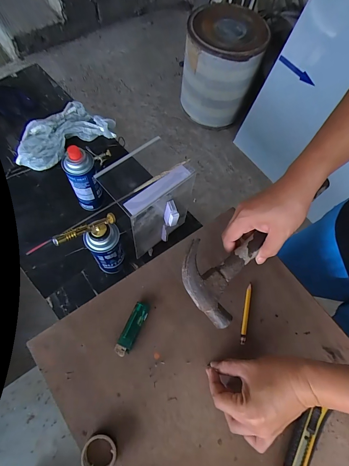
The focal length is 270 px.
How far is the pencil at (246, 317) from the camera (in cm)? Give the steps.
Edges: (249, 283), (242, 344)
Physical span across the view: about 10.3 cm
Apparent span = sqrt((249 - 242)^2 + (344 - 283)^2) = 61 px
Depth = focal length * physical span / apparent span = 270 * 10.3 / 61 = 45.6 cm
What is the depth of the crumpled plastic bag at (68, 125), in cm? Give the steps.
Edges: (16, 163), (112, 119)
Physical span across the view: about 30.6 cm
Apparent span = sqrt((112 - 16)^2 + (163 - 119)^2) = 106 px
Depth = focal length * physical span / apparent span = 270 * 30.6 / 106 = 77.9 cm
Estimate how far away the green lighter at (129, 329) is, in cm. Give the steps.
Edges: (145, 302), (118, 356)
Physical span across the view: about 9.4 cm
Apparent span = sqrt((145 - 118)^2 + (356 - 302)^2) = 60 px
Depth = focal length * physical span / apparent span = 270 * 9.4 / 60 = 42.3 cm
